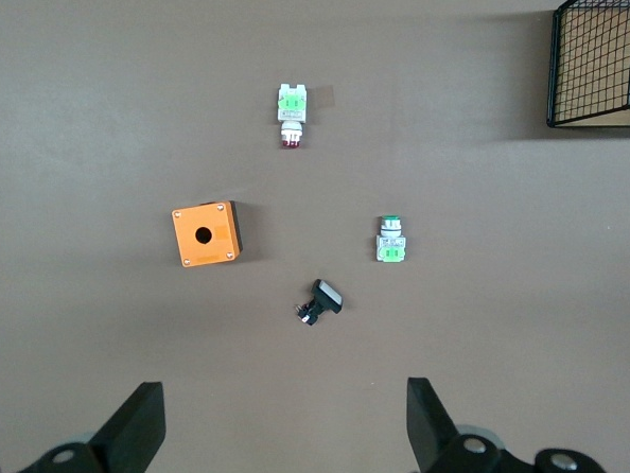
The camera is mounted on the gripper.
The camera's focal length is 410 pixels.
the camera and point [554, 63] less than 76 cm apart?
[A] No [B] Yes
B
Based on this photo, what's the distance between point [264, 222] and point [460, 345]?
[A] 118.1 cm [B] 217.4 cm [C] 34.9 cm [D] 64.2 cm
C
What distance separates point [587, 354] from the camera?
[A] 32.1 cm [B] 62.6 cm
B
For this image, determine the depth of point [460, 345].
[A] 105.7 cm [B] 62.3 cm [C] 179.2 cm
B
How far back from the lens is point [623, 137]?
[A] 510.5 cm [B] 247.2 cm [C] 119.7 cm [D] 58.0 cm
D
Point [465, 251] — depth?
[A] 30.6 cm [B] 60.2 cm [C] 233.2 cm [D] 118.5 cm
B
